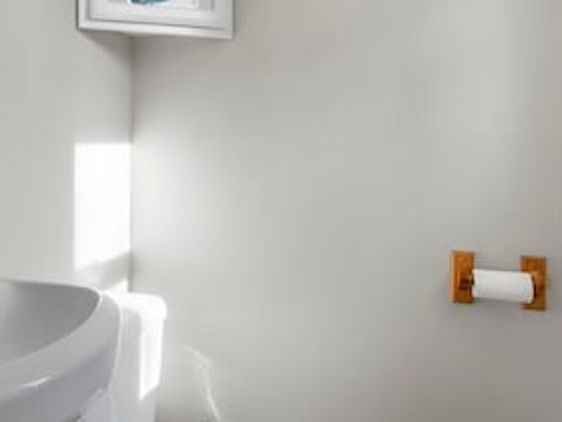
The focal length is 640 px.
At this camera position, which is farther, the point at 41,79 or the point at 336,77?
the point at 336,77

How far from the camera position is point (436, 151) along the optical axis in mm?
1787

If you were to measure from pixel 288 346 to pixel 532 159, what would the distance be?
83cm

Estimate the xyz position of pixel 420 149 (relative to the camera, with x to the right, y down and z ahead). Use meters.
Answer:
(0.37, -0.17, 1.79)

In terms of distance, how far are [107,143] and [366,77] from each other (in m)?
0.76

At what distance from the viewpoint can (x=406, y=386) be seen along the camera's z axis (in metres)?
1.88

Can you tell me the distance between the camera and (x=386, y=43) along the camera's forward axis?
5.83 ft

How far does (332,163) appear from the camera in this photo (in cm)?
185

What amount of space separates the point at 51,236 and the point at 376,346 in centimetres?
94

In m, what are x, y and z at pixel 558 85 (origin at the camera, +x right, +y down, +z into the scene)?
(0.68, -0.32, 1.70)

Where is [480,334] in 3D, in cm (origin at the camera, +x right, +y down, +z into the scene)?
(51, 31, 183)

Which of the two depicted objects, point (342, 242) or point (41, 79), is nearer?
point (41, 79)

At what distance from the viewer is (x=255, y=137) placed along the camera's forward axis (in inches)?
74.1

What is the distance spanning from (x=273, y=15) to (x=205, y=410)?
1203 millimetres

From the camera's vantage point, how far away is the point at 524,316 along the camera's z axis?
1795mm

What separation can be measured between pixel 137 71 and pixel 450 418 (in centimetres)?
131

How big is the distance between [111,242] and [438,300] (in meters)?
0.92

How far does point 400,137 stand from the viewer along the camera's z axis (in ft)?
5.91

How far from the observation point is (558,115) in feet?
5.60

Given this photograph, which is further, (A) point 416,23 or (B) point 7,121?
(A) point 416,23

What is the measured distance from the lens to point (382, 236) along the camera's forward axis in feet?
6.05
